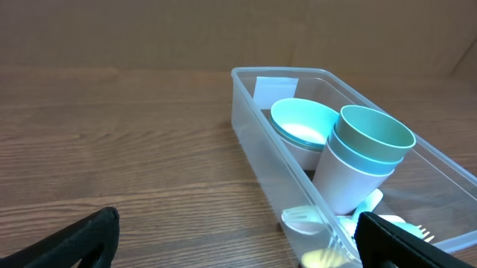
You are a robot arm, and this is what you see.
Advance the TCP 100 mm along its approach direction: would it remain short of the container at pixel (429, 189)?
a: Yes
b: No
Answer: a: Yes
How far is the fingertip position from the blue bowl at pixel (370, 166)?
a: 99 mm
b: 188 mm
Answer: b: 188 mm
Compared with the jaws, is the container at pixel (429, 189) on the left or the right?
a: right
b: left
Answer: a: right
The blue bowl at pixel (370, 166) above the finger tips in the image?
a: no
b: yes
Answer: b: yes
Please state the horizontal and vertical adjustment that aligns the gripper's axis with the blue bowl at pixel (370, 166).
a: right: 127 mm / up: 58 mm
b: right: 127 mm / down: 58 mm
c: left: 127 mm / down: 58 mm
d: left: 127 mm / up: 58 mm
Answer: b: right: 127 mm / down: 58 mm
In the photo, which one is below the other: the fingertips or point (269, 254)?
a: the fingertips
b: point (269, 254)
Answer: b: point (269, 254)
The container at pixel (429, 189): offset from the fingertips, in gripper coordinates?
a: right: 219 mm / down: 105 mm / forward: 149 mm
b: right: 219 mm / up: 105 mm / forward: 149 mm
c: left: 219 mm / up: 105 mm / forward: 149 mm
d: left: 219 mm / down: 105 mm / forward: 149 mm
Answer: a: right: 219 mm / down: 105 mm / forward: 149 mm
